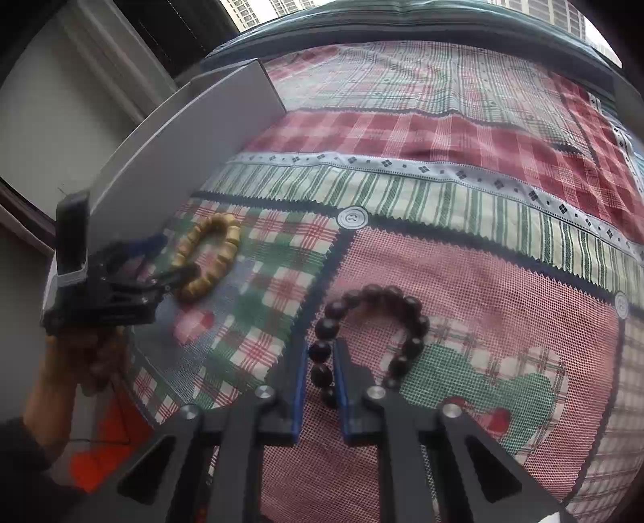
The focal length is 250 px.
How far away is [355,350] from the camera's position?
0.143 metres

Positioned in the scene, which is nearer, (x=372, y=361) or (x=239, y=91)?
(x=372, y=361)

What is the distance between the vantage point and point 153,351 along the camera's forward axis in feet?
0.644

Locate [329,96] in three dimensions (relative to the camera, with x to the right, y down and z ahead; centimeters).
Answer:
(1.7, -25.8, 28.3)

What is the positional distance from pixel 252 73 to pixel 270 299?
27.5 centimetres

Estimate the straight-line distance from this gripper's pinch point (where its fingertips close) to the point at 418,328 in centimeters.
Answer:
5.6

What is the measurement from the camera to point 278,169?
0.240 meters

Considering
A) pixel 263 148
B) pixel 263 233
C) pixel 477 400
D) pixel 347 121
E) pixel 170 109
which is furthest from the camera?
pixel 170 109

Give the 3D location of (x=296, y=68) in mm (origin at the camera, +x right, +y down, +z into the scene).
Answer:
(-45, -454, 392)

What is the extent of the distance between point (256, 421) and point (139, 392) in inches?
8.46

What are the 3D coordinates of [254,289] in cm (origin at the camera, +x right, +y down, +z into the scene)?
(-4.9, 0.9, 18.6)

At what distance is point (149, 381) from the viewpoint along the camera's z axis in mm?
185

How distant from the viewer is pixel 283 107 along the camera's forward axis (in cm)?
28.0

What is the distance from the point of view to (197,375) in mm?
172

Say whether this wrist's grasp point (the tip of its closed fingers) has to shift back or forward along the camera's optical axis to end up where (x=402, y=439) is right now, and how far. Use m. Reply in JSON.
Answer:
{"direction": "back", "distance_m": 0.074}

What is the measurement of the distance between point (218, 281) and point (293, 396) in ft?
0.498

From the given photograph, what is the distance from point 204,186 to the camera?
0.279 metres

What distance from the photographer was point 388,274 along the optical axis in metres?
0.154

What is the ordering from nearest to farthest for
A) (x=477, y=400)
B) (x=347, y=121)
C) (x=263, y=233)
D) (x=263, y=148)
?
(x=477, y=400) → (x=263, y=233) → (x=347, y=121) → (x=263, y=148)

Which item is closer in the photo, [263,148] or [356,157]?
[356,157]

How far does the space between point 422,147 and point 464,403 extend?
20.5cm

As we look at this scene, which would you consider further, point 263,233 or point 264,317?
point 263,233

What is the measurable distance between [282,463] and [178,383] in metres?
0.113

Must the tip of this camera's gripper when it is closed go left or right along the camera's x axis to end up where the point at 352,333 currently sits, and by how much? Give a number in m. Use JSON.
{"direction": "right", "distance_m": 0.020}

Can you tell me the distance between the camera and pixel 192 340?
0.185 meters

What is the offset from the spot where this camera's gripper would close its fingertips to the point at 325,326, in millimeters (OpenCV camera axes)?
(3, -9, 8)

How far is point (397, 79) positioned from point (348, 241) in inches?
11.61
